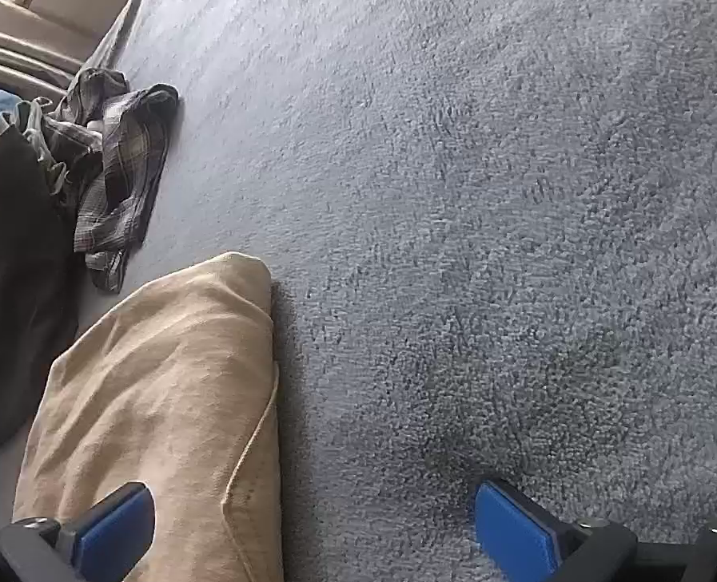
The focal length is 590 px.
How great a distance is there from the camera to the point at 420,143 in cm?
19.6

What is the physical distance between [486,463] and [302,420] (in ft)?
0.24

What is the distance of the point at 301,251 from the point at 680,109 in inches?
5.64

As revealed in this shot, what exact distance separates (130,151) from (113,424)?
24.2cm

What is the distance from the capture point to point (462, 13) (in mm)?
203

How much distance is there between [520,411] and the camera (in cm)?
14.1

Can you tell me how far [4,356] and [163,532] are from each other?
381 mm

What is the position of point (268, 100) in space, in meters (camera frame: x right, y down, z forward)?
(-0.043, -0.096, 0.287)

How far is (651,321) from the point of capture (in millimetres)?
124

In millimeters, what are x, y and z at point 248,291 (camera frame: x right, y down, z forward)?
(-40, 0, 217)

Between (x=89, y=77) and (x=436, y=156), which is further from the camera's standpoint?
(x=89, y=77)

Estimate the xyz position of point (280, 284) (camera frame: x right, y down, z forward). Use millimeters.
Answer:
(-30, -3, 229)

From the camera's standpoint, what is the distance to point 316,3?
0.29 meters

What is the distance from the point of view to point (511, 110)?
173mm

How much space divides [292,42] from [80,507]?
248mm

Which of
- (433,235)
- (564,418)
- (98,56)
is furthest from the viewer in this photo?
(98,56)

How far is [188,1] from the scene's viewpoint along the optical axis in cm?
48.4

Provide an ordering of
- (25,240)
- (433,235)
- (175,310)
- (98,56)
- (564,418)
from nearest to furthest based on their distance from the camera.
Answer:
(564,418) < (433,235) < (175,310) < (25,240) < (98,56)

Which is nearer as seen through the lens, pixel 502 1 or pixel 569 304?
pixel 569 304

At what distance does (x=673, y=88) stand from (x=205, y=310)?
0.17 metres

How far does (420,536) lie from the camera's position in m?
0.15

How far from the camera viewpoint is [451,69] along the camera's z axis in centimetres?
19.7

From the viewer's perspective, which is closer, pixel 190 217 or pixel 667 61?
pixel 667 61
